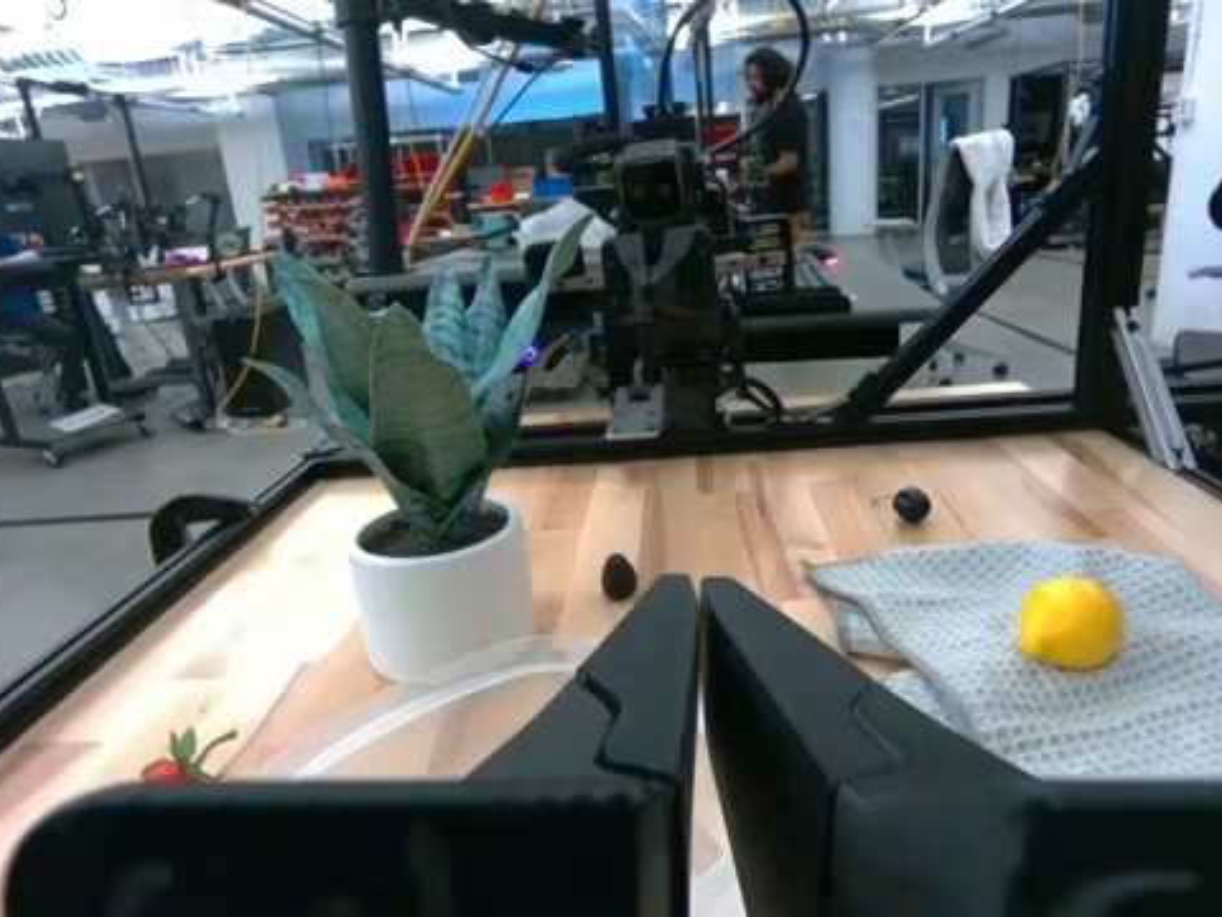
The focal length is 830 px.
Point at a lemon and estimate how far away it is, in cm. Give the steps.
Position in the image: (1067, 610)
Edges: (1071, 576), (1071, 668)
Size in the image = 668 − 576 = 92 px
Actual size ≈ 4.1 cm
Distance = focal length × actual size ÷ size in the image = 830 × 4.1 ÷ 92 = 37.0 cm
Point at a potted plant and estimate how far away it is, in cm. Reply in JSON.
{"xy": [423, 383], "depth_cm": 37.9}
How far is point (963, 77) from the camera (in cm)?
414.8
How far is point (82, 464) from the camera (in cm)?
342.3
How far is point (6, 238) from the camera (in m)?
3.761
